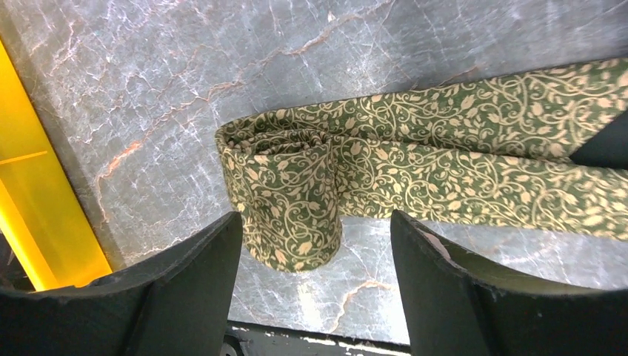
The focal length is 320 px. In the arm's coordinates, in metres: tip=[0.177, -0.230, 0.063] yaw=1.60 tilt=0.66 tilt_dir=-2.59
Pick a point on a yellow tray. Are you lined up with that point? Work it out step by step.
Yellow tray: at (44, 225)
Where the gripper would land if lowered straight down: (316, 216)
Error right in the image ≈ -0.261 m
Error up in the image ≈ -0.059 m
Image right, in the arm's axes = (cos(yaw), sin(yaw)) = (cos(1.60), sin(1.60)) = (-0.029, 1.000)
Image up, in the arm's axes = (-sin(yaw), cos(yaw)) = (-1.000, -0.029)
Move = error right * image right + error up * image up = -0.261 * (-0.029, 1.000) + (-0.059) * (-1.000, -0.029) = (0.067, -0.259) m
New position = tip + move = (0.177, -0.230) + (0.067, -0.259) = (0.244, -0.489) m
Length of the move = sqrt(0.067^2 + (-0.259)^2) = 0.268 m
Lined up (within 0.02 m)? 0.268 >= 0.02, so no
